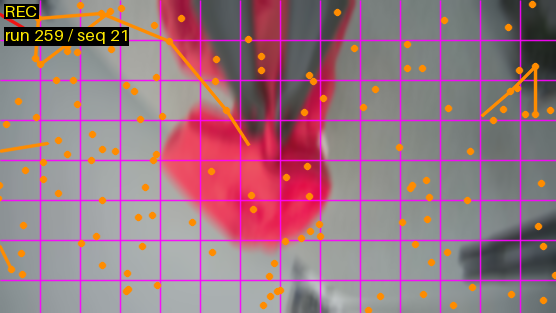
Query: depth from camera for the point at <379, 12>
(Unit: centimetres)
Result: 24.6 cm
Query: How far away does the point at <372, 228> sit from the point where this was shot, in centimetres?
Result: 40.5 cm
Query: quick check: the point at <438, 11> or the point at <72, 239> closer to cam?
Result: the point at <438, 11>
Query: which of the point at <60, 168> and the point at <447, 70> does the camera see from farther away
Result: the point at <60, 168>
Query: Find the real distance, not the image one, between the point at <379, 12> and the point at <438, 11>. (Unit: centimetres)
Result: 6.5 cm
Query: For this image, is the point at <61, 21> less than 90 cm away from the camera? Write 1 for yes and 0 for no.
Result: 1
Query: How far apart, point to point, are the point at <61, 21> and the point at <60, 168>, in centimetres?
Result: 40.0 cm
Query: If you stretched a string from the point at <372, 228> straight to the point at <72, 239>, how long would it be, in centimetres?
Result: 57.3 cm
